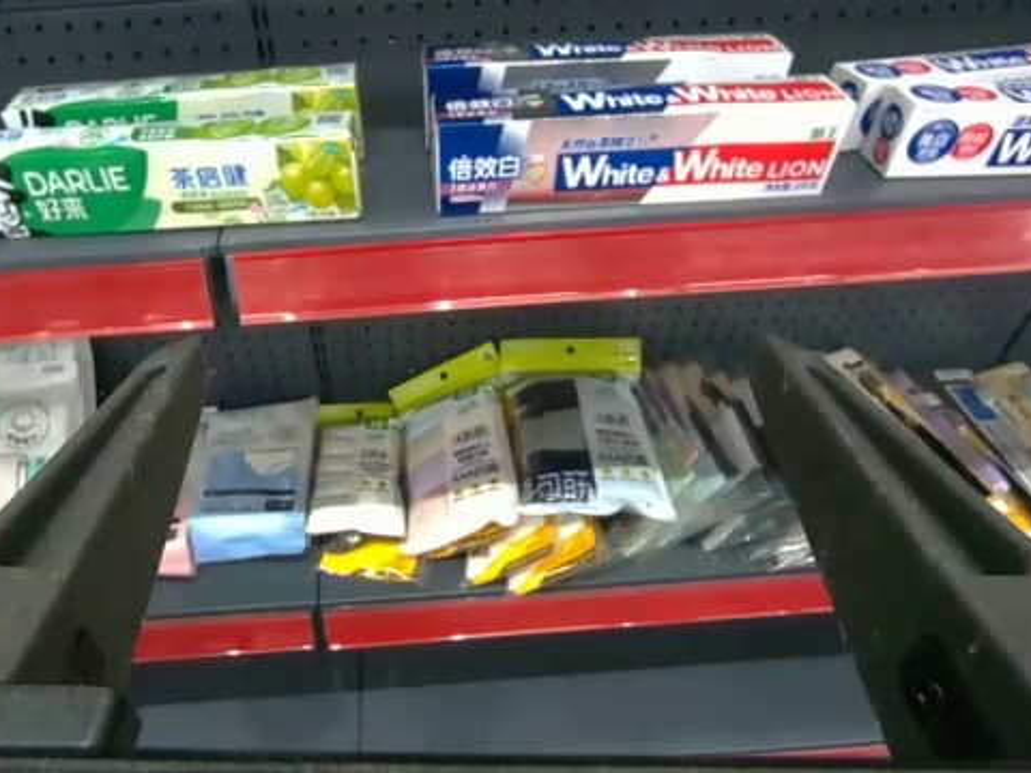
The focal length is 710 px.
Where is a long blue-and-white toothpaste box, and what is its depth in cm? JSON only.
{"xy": [1027, 127], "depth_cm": 40.6}
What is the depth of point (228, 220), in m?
0.40
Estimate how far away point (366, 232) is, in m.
0.39
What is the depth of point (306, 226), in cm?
39.9
